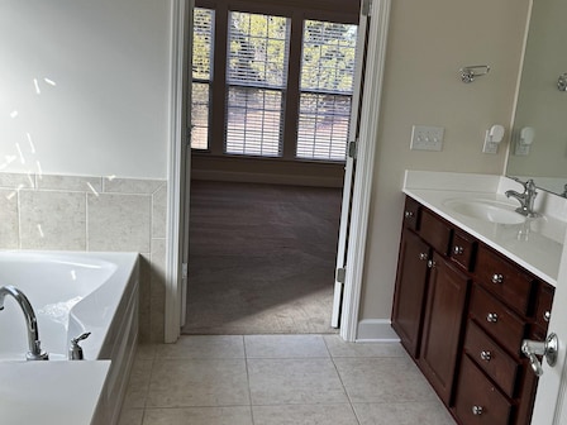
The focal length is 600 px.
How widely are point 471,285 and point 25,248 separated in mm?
2055

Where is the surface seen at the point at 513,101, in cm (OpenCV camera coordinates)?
(120, -58, 306)

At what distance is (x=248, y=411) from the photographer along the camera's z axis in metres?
2.51

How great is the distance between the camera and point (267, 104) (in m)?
7.96

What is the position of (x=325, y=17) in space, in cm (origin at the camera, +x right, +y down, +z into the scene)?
(54, -248, 766)

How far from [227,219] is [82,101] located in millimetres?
3248

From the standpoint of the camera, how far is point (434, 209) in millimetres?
2663

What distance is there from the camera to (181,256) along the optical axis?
10.1 ft

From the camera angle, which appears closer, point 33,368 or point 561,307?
point 561,307

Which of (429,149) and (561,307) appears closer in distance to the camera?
(561,307)

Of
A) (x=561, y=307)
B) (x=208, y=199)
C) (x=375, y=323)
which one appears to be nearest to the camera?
(x=561, y=307)

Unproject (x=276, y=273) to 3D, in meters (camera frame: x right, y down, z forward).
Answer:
(-0.05, 0.45, 4.36)

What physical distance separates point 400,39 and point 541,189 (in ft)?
3.26

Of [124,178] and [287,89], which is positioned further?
[287,89]

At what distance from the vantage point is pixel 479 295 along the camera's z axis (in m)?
2.22

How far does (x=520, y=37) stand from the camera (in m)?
2.99

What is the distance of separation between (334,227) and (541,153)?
325cm

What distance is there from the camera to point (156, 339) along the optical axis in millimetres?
3127

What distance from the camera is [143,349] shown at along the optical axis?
3041 millimetres

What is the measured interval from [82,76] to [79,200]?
575 millimetres

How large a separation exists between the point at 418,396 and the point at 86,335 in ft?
5.03

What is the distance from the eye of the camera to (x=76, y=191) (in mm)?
2904

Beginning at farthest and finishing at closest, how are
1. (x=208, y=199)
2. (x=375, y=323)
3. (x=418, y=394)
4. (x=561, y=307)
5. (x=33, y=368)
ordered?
(x=208, y=199)
(x=375, y=323)
(x=418, y=394)
(x=33, y=368)
(x=561, y=307)
